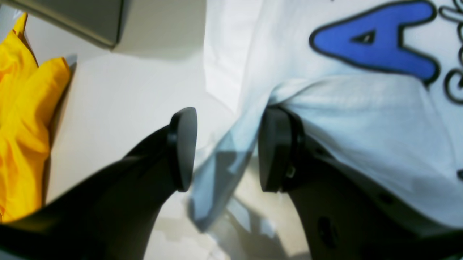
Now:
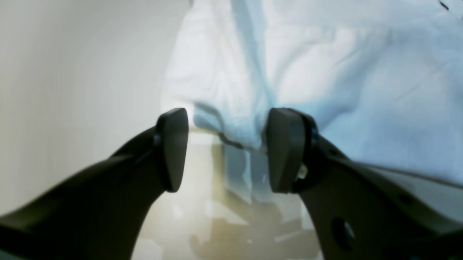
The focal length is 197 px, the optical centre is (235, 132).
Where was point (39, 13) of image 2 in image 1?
[109, 155]
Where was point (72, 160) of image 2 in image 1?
out of view
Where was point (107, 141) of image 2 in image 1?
out of view
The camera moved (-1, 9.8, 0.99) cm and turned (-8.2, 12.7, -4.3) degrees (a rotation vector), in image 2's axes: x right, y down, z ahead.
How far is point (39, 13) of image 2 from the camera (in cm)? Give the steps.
Match in image 1: (109, 155)
Lens distortion: too large to triangulate
Estimated depth ≈ 18.3 cm
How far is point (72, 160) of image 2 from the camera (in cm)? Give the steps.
Match in image 1: out of view, so can't triangulate
Estimated depth ≈ 16.4 cm
